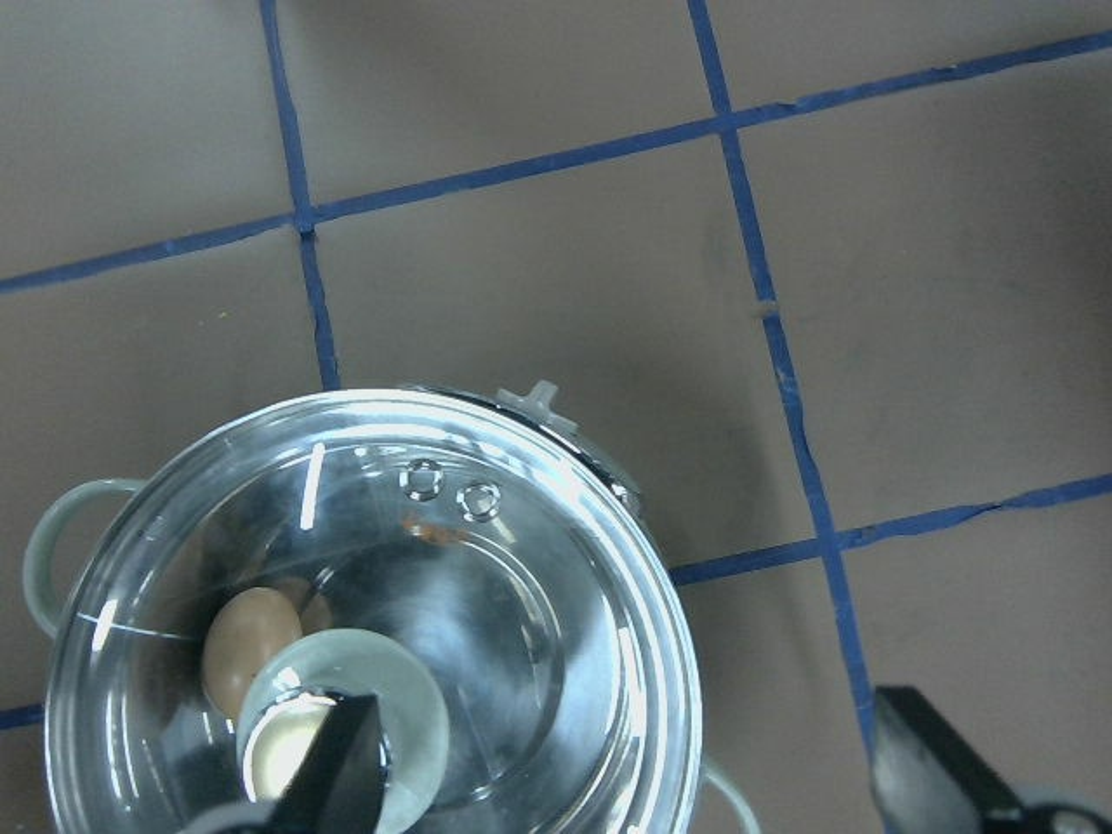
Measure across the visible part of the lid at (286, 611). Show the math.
Real span ≈ 22.9 cm
Edge pixels: (66, 611), (680, 611)
Span in the image = 680 − 66 = 614 px
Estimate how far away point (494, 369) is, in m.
0.442
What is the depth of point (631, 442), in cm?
43.4
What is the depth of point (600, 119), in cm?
45.3
